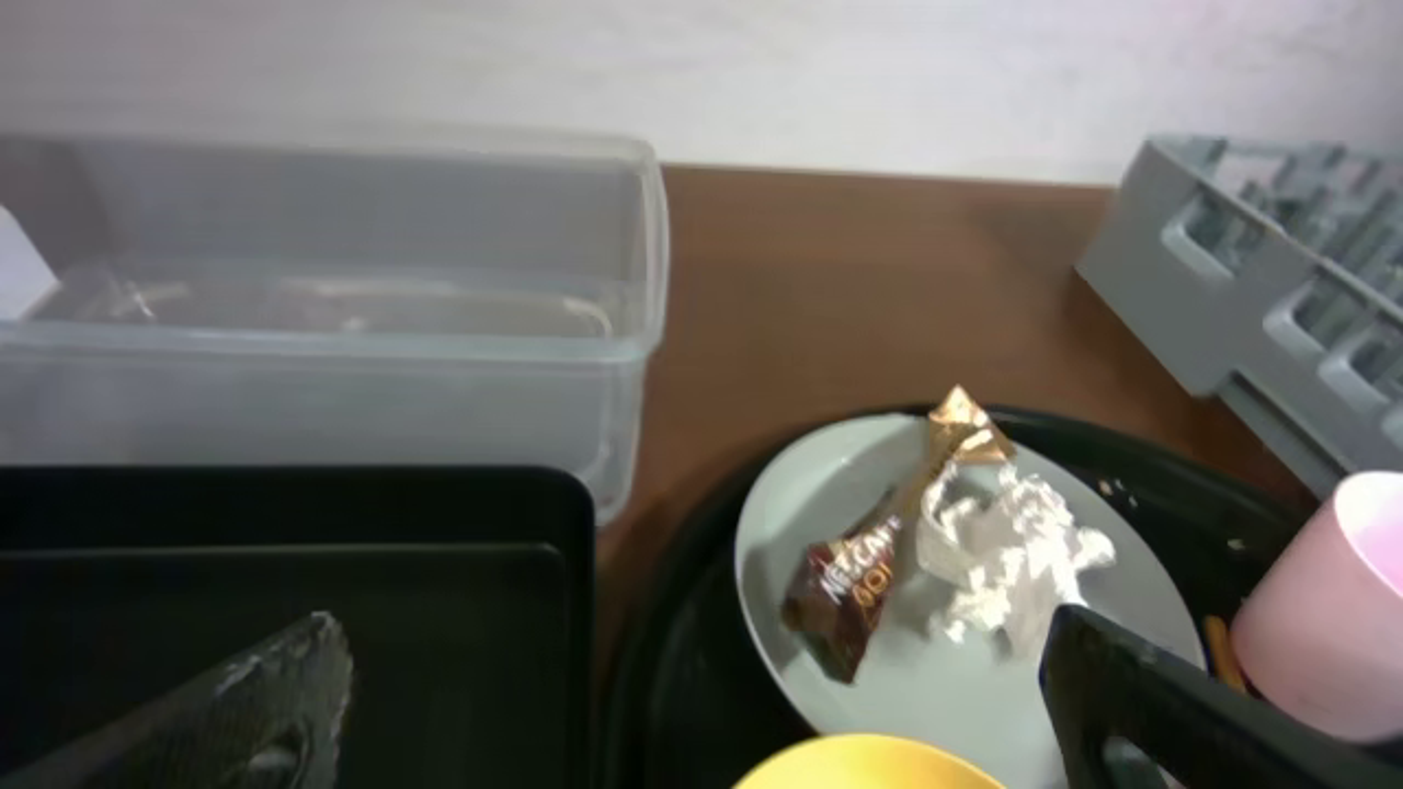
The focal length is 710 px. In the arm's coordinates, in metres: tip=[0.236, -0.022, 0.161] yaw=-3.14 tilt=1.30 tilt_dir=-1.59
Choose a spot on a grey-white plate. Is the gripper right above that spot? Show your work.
Grey-white plate: at (948, 693)
Where the gripper would land: below the picture
Error right in the picture: about 0.113 m
Error up in the picture: about 0.079 m
Picture right, in the arm's axes = (cos(yaw), sin(yaw)) = (cos(-3.14), sin(-3.14)) = (-1.000, -0.002)
Picture up, in the arm's axes = (-sin(yaw), cos(yaw)) = (0.002, -1.000)
Move = error right * picture right + error up * picture up = 0.113 * (-1.000, -0.002) + 0.079 * (0.002, -1.000) = (-0.113, -0.079) m
Goal = tip + move = (0.236, -0.022) + (-0.113, -0.079) = (0.123, -0.101) m
Distance to move = sqrt((-0.113)^2 + (-0.079)^2) = 0.138 m
Lined up (within 0.02 m)? 0.138 >= 0.02, so no
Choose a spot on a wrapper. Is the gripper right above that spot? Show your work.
Wrapper: at (840, 584)
Where the gripper would land: below the picture
Error right in the picture: about 0.067 m
Error up in the picture: about 0.105 m
Picture right, in the arm's axes = (cos(yaw), sin(yaw)) = (cos(-3.14), sin(-3.14)) = (-1.000, -0.002)
Picture up, in the arm's axes = (-sin(yaw), cos(yaw)) = (0.002, -1.000)
Move = error right * picture right + error up * picture up = 0.067 * (-1.000, -0.002) + 0.105 * (0.002, -1.000) = (-0.067, -0.105) m
Goal = tip + move = (0.236, -0.022) + (-0.067, -0.105) = (0.169, -0.127) m
Distance to move = sqrt((-0.067)^2 + (-0.105)^2) = 0.125 m
Lined up (within 0.02 m)? 0.125 >= 0.02, so no
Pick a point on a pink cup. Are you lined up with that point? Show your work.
Pink cup: at (1318, 625)
Where the gripper would land: below the picture
Error right in the picture: about 0.234 m
Error up in the picture: about 0.087 m
Picture right, in the arm's axes = (cos(yaw), sin(yaw)) = (cos(-3.14), sin(-3.14)) = (-1.000, -0.002)
Picture up, in the arm's axes = (-sin(yaw), cos(yaw)) = (0.002, -1.000)
Move = error right * picture right + error up * picture up = 0.234 * (-1.000, -0.002) + 0.087 * (0.002, -1.000) = (-0.234, -0.087) m
Goal = tip + move = (0.236, -0.022) + (-0.234, -0.087) = (0.002, -0.109) m
Distance to move = sqrt((-0.234)^2 + (-0.087)^2) = 0.250 m
Lined up (within 0.02 m)? 0.250 >= 0.02, so no
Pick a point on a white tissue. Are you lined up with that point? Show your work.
White tissue: at (1011, 549)
Where the gripper would land: below the picture
Error right in the picture: about 0.135 m
Error up in the picture: about 0.120 m
Picture right, in the arm's axes = (cos(yaw), sin(yaw)) = (cos(-3.14), sin(-3.14)) = (-1.000, -0.002)
Picture up, in the arm's axes = (-sin(yaw), cos(yaw)) = (0.002, -1.000)
Move = error right * picture right + error up * picture up = 0.135 * (-1.000, -0.002) + 0.120 * (0.002, -1.000) = (-0.135, -0.120) m
Goal = tip + move = (0.236, -0.022) + (-0.135, -0.120) = (0.101, -0.142) m
Distance to move = sqrt((-0.135)^2 + (-0.120)^2) = 0.181 m
Lined up (within 0.02 m)? 0.181 >= 0.02, so no
